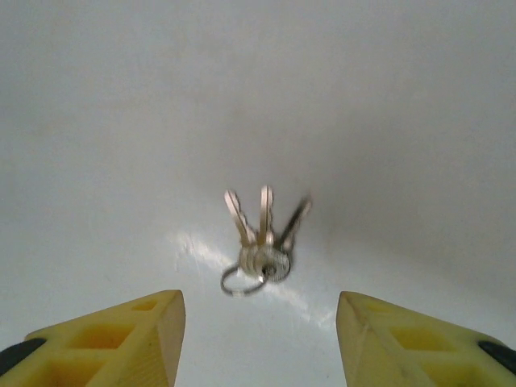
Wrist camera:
Input: tcp to the keys along the approach axis, how far
Report lengths in centimeters.
Output: 4.6 centimeters
